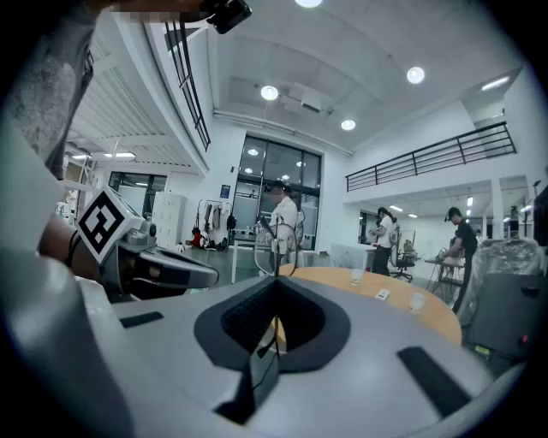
From where this photo was taken, how far away is the spot at (175, 130)?
[1] 94 cm
[2] 177 cm
[2]
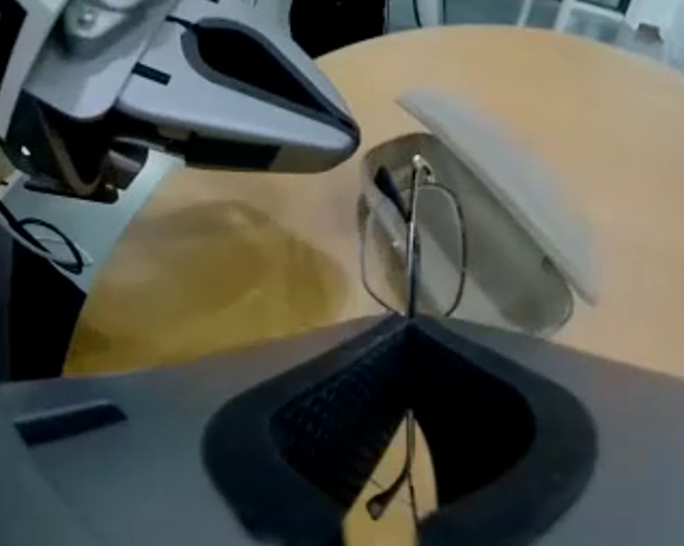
From where this photo was taken, how far away is the spot at (358, 222)?
[1] 23 cm
[2] 46 cm
[1]
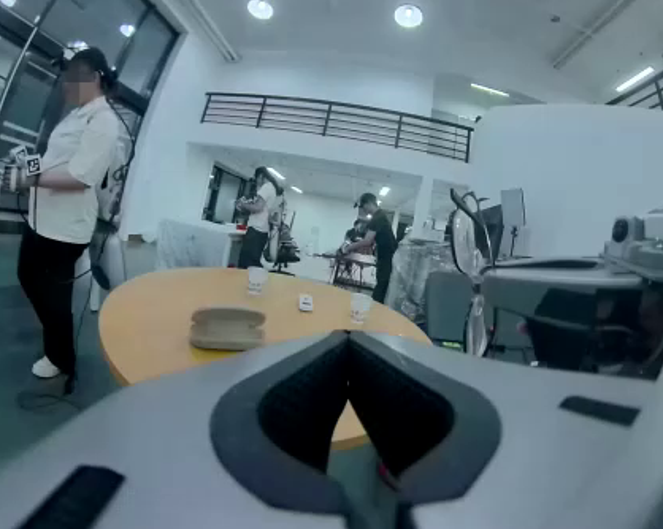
From where this photo was taken, how far away is the spot at (348, 143)?
[1] 214 cm
[2] 1401 cm
[3] 749 cm
[4] 400 cm
[4]
